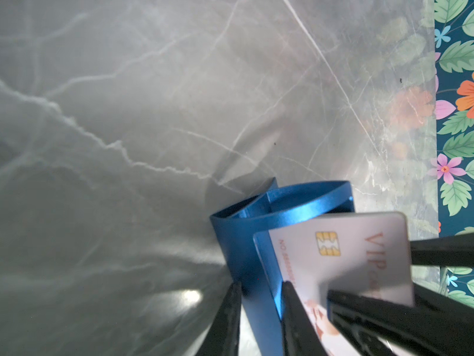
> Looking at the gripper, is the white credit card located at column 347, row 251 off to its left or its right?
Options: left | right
right
